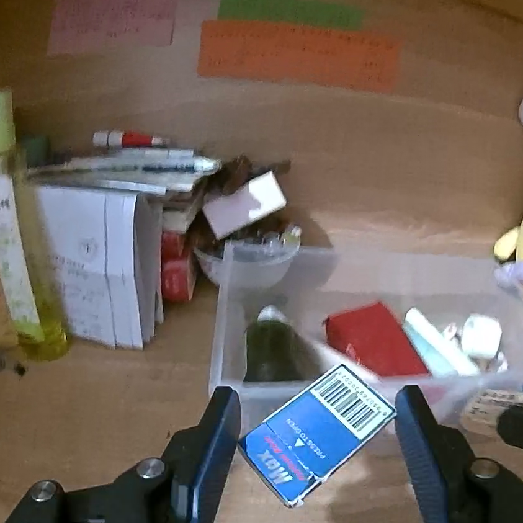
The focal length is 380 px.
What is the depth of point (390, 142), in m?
0.401
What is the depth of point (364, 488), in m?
0.216
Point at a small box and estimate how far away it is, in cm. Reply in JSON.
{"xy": [313, 434], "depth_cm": 11.6}
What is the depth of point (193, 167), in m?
0.287
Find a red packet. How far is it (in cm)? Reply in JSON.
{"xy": [368, 333], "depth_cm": 30.8}
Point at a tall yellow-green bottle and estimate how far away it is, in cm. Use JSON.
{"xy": [13, 221], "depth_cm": 20.2}
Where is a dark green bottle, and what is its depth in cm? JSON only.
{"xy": [275, 356], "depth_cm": 25.1}
